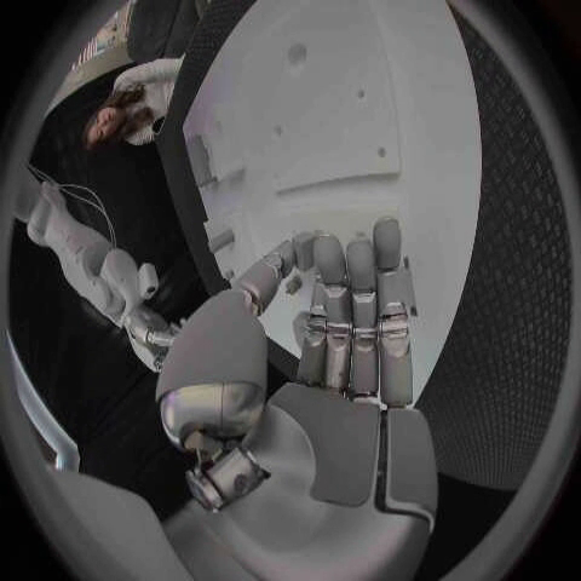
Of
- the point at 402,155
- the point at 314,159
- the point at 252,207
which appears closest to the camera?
the point at 402,155

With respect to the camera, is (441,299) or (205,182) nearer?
(441,299)

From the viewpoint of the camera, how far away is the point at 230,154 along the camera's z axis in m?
0.148

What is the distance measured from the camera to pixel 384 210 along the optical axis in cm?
9.0

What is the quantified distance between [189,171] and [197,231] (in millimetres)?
150

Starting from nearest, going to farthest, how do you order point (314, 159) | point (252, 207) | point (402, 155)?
point (402, 155)
point (314, 159)
point (252, 207)

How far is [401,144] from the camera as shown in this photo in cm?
6.9

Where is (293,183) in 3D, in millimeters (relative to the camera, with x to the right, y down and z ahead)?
(0, -71, 126)

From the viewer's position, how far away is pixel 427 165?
0.208 feet

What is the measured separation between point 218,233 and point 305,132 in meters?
0.210

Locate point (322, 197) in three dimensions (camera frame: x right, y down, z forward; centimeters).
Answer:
(2.3, -5.9, 12.3)

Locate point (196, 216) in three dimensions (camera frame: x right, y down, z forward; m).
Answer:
(-0.245, -0.152, 0.362)

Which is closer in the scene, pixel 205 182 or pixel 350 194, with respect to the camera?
pixel 350 194

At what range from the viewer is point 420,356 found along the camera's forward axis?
119mm

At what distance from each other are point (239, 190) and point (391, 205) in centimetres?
17.4

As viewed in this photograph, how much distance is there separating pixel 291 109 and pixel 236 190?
121mm

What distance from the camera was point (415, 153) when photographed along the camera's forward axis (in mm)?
65

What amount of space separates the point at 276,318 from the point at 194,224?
0.336 m

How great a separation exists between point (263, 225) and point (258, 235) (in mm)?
18

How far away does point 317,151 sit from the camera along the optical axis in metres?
0.099

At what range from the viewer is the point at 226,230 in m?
0.217

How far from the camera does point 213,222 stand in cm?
25.6
